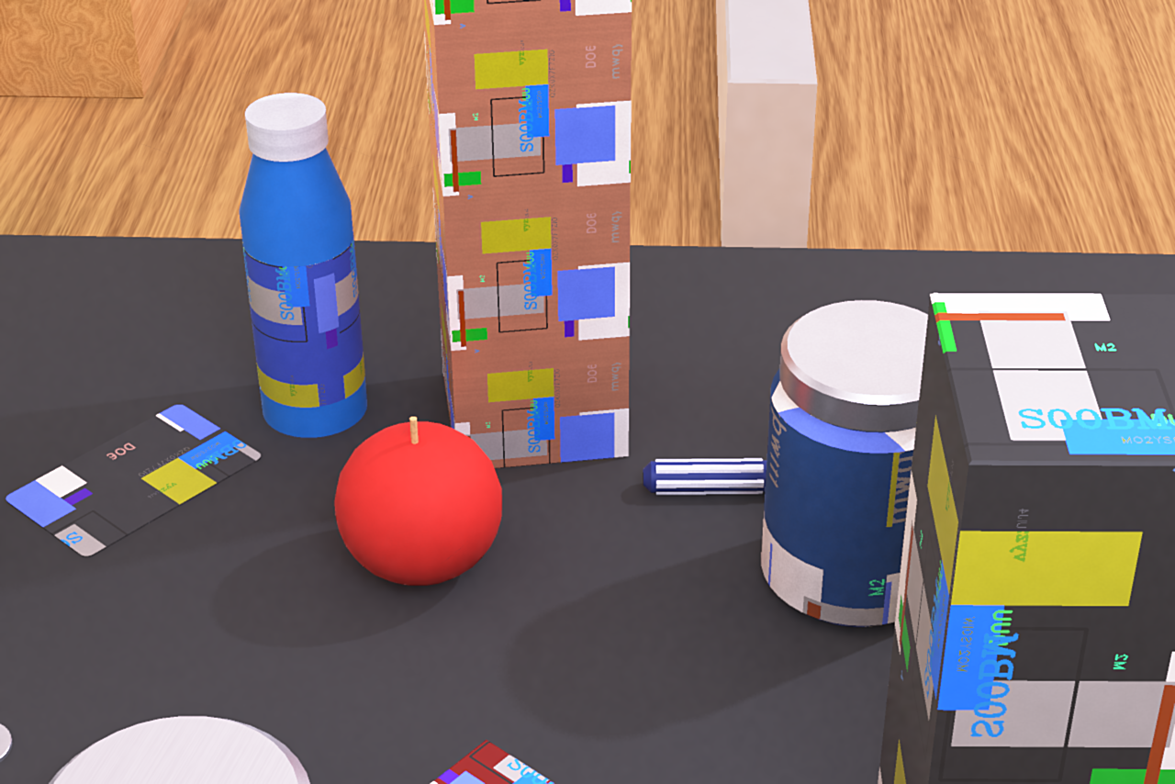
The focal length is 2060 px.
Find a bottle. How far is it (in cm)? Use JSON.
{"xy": [301, 272], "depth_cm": 78.8}
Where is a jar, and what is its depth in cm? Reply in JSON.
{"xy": [843, 460], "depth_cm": 69.0}
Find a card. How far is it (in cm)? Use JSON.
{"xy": [132, 480], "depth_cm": 81.0}
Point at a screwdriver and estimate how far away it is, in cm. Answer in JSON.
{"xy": [705, 476], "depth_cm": 79.4}
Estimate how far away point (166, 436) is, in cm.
83.3
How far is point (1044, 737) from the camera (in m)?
0.551
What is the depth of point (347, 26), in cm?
315.1
